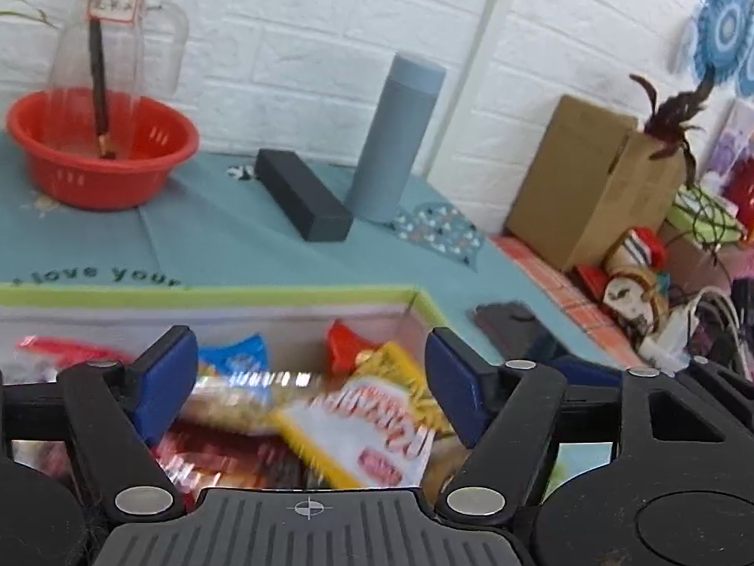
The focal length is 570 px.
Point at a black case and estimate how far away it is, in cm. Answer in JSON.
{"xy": [305, 196], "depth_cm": 56.2}
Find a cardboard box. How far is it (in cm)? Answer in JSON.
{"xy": [592, 177], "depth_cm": 78.1}
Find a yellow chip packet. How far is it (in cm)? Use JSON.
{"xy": [358, 434], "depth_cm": 20.6}
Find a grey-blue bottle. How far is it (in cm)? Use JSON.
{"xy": [396, 140], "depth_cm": 58.3}
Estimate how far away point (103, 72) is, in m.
0.478
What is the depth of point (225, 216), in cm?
53.6
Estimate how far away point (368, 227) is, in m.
0.608
